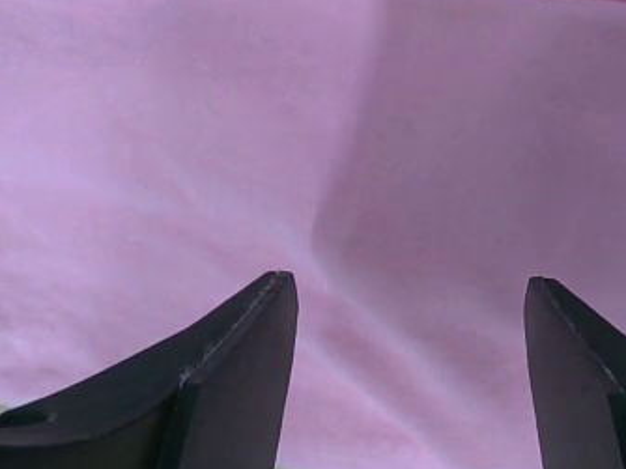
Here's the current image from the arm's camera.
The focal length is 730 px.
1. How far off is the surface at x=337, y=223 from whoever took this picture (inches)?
7.5 inches
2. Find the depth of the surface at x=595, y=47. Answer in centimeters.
15.6 centimeters
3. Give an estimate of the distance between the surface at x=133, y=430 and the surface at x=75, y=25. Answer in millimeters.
147 millimeters
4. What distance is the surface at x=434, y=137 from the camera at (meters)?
0.176 meters
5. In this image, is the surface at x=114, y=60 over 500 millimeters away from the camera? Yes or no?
no
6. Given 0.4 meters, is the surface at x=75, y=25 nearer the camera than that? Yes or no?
yes
